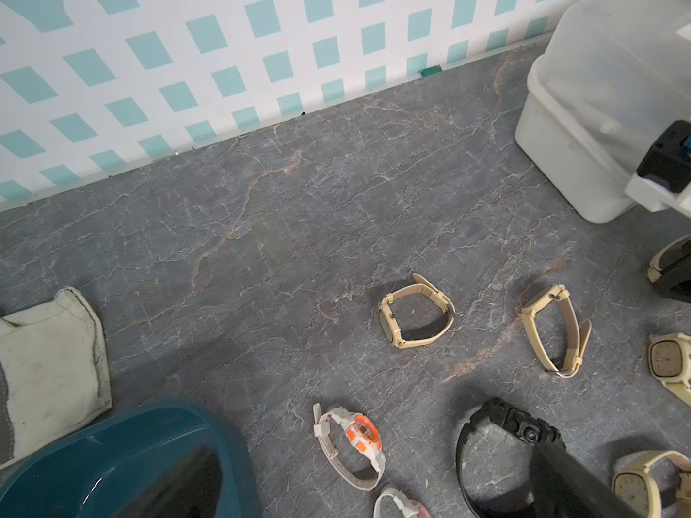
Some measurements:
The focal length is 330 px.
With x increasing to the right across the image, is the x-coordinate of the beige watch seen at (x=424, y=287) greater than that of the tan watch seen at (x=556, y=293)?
No.
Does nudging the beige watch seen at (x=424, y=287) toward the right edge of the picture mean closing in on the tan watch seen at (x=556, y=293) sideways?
Yes.
